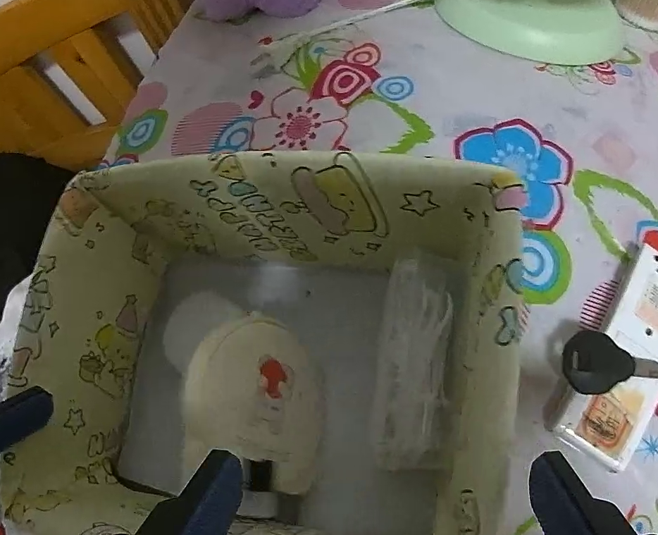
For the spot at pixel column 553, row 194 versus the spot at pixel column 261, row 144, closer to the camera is the spot at pixel column 553, row 194.
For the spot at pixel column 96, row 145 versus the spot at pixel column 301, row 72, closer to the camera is the spot at pixel column 301, row 72.
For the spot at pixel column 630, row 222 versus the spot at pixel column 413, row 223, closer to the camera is the spot at pixel column 413, row 223.
